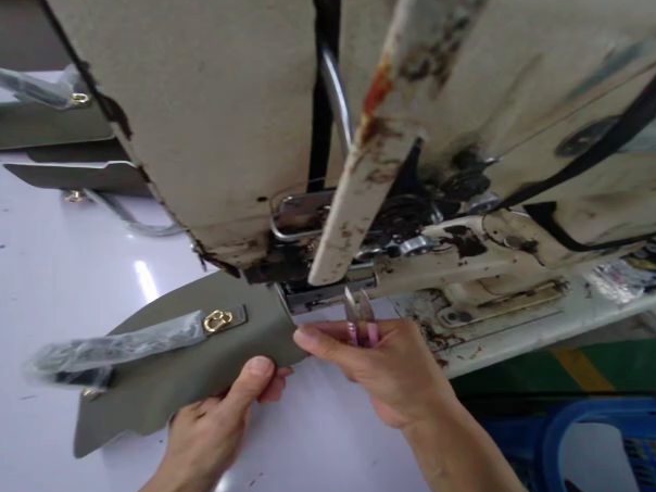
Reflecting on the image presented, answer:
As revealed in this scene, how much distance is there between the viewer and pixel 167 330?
24.3cm

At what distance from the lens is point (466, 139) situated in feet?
0.371

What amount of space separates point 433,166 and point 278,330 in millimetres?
185

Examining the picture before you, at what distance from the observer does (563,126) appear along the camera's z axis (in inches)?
4.39

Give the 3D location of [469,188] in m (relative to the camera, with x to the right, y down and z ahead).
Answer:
(0.050, -0.027, 0.118)

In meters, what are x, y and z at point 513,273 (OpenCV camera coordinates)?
(0.200, 0.039, 0.351)

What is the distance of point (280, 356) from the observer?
24.4 cm

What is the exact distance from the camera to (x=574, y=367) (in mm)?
1208

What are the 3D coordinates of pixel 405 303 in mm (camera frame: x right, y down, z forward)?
(104, 103, 441)

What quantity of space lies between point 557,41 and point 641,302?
632 millimetres

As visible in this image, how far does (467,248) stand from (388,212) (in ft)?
0.764

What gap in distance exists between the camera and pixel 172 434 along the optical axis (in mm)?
226

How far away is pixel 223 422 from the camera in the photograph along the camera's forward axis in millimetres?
212

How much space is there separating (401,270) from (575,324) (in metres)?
0.352

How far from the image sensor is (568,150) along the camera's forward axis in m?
0.127

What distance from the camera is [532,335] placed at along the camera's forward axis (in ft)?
1.446
